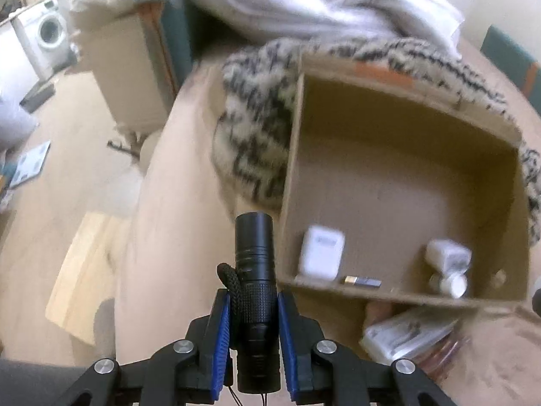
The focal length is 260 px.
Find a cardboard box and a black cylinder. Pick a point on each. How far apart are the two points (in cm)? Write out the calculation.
Cardboard box: at (393, 163), depth: about 30.6 cm
Black cylinder: at (257, 331), depth: about 10.4 cm
Offset in the image plane: about 22.2 cm
Depth offset = 30.6 - 10.4 = 20.2 cm
Straight-line distance = sqrt(offset in the image plane^2 + depth offset^2) = sqrt(22.2^2 + 20.2^2) = 30.0 cm
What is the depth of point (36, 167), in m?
1.004
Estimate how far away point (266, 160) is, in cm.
30.2
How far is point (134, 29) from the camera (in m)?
0.506
